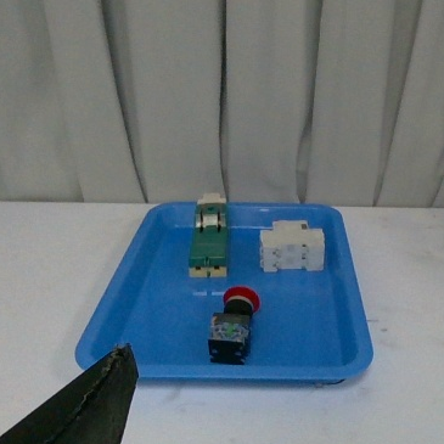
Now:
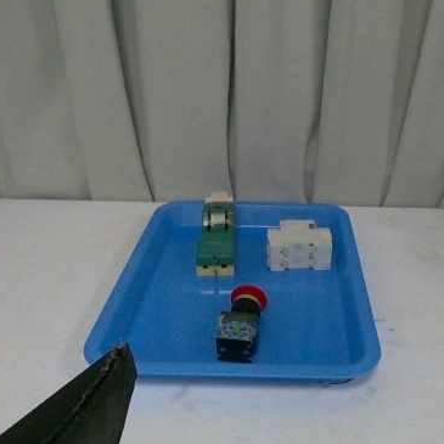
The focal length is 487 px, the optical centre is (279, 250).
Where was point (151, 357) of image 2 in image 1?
[143, 359]
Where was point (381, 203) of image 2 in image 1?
[374, 203]
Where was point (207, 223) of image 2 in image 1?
[199, 224]
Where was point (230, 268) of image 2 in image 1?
[223, 269]
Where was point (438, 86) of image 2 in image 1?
[430, 86]
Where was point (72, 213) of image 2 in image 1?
[64, 215]
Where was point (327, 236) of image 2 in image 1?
[320, 237]
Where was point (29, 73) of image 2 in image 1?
[20, 75]
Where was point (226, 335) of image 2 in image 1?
[219, 336]
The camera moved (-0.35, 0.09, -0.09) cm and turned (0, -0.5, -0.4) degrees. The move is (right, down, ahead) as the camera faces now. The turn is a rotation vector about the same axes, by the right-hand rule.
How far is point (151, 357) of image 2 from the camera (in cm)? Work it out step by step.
In image 1: (143, 359)
Lens distortion: small
Without the rotation = (143, 359) rotated by (0, 0.5, 0.4) degrees = (147, 358)
Shift in x = 147 - 151 = -4 px, too small to triangulate
Depth ≈ 46.6 cm
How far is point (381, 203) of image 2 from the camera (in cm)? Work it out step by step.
In image 1: (374, 203)
Lens distortion: small
Without the rotation = (374, 203) rotated by (0, 0.5, 0.4) degrees = (379, 204)
Shift in x = 379 - 381 = -2 px, too small to triangulate
Depth ≈ 75.2 cm
